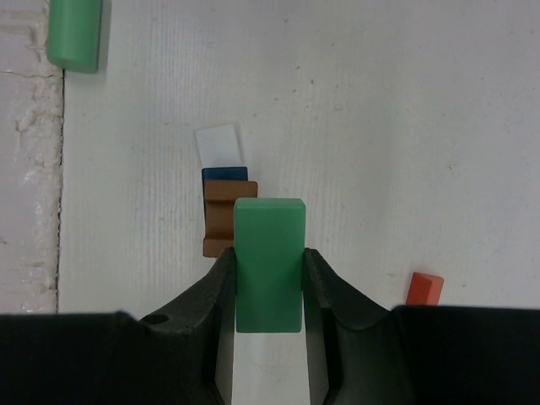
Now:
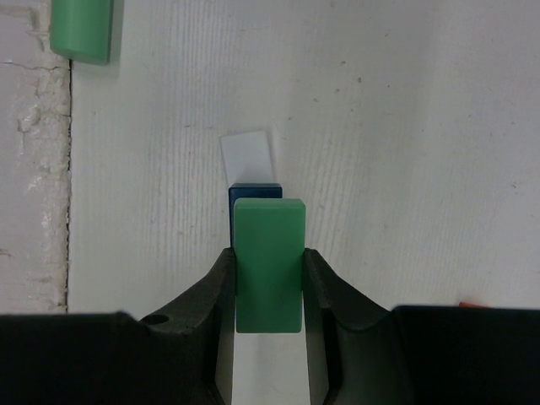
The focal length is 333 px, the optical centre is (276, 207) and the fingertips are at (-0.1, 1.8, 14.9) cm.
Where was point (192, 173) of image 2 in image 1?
[171, 164]
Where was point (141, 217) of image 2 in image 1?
[126, 205]
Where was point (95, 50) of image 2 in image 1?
[86, 59]
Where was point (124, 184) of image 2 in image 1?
[111, 176]
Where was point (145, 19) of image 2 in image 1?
[128, 35]
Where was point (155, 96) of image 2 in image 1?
[138, 99]
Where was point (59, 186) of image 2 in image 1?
[52, 179]
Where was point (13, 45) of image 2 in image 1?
[13, 58]
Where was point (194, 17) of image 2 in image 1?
[170, 32]
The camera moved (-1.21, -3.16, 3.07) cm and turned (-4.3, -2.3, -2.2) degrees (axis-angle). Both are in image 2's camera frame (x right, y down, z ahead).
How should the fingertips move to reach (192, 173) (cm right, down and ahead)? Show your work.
Same point in image 1: (171, 164)
Lens distortion: small
Without the rotation = (171, 164) rotated by (4.3, 2.3, 2.2) degrees = (186, 135)
Parallax in y = 135 - 173 = -38 px
Pixels from centre = 135 - 207 = -72 px
Depth = (focal length × move down - pixels from centre × move ahead) / parallax = (333 × (-3.16) - (-72) × 3.07) / (-38) = (-1052.28 - (-221.04)) / (-38) = -831.24 / (-38) = 21.9 cm
Right of the camera = (x - centre x) × depth / focal length = (192 - 276) × 21.9 / 333 = -5.5 cm
Down from the camera = (y - centre y) × depth / focal length = (173 - 207) × 21.9 / 333 = -2.2 cm
From the fingertips = (right, down, depth) - fingertips = (-5.5, -2.2, 21.9) - (-0.1, 1.8, 14.9) = (-5.4, -4.0, 7.0) cm
Is that point where the fingertips would close? no
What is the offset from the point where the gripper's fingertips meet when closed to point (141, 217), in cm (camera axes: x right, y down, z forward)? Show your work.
Same point in image 1: (126, 205)
Lens distortion: small
Without the rotation = (126, 205) rotated by (4.3, 2.3, 2.2) degrees = (142, 175)
Parallax in y = 175 - 217 = -42 px
Pixels from centre = 175 - 207 = -32 px
Depth = (focal length × move down - pixels from centre × move ahead) / parallax = (333 × (-3.16) - (-32) × 3.07) / (-42) = (-1052.28 - (-98.24)) / (-42) = -954.04 / (-42) = 22.7 cm
Right of the camera = (x - centre x) × depth / focal length = (141 - 276) × 22.7 / 333 = -9.2 cm
Down from the camera = (y - centre y) × depth / focal length = (217 - 207) × 22.7 / 333 = 0.7 cm
From the fingertips = (right, down, depth) - fingertips = (-9.2, 0.7, 22.7) - (-0.1, 1.8, 14.9) = (-9.1, -1.1, 7.8) cm
Is that point where the fingertips would close? no
